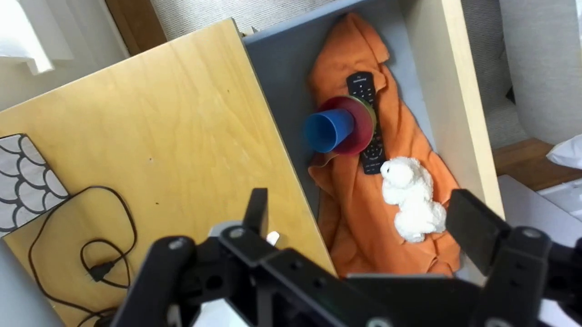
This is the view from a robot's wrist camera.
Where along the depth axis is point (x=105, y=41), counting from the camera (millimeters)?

Depth: 1056 millimeters.

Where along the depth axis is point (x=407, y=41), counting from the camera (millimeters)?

Depth: 667 millimeters.

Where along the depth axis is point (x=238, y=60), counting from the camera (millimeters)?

Depth: 459 millimeters.

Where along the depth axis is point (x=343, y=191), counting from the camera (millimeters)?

Depth: 728 millimeters.

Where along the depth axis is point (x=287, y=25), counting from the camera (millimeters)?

Depth: 512 millimeters.

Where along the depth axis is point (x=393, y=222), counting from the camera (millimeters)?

Depth: 728 millimeters.

